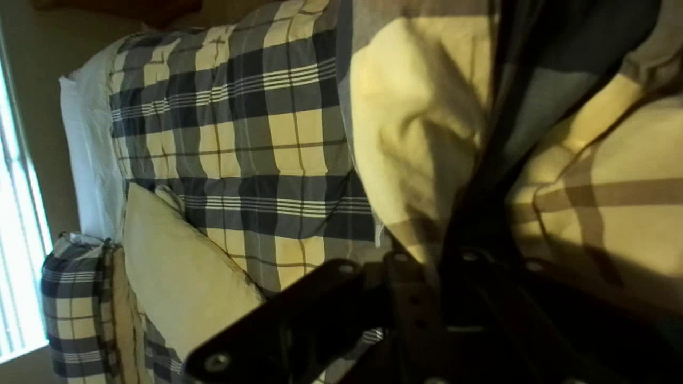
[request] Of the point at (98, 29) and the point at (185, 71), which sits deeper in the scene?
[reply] The point at (98, 29).
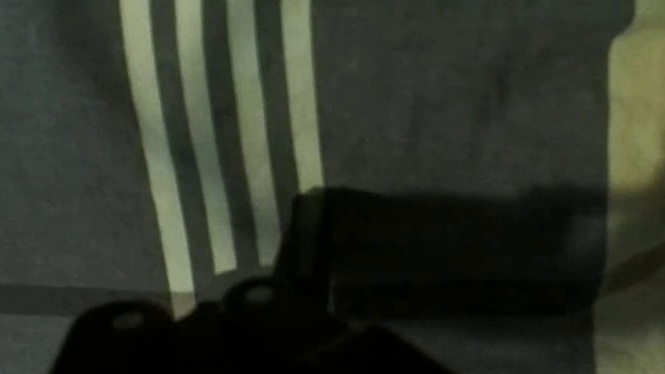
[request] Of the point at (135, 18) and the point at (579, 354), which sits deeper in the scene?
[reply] The point at (579, 354).
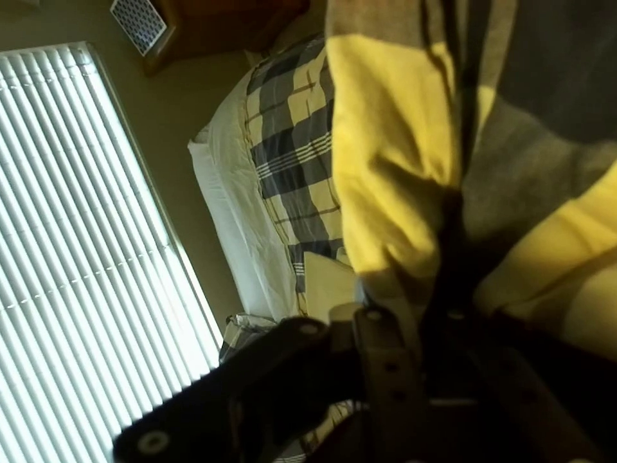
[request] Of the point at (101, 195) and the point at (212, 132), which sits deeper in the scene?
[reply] The point at (101, 195).
